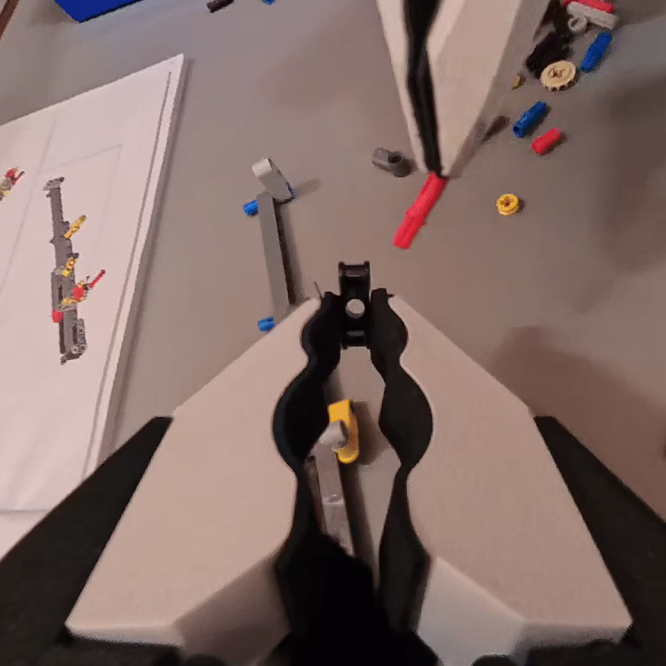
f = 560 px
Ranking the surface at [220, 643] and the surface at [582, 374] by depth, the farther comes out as the surface at [582, 374].
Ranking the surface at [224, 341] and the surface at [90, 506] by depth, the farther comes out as the surface at [224, 341].
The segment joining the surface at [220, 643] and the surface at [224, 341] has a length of 18 cm.
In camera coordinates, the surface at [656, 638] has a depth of 6 cm.
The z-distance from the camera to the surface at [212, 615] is 6 cm.
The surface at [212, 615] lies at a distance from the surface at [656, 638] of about 5 cm.
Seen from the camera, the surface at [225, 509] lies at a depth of 8 cm.
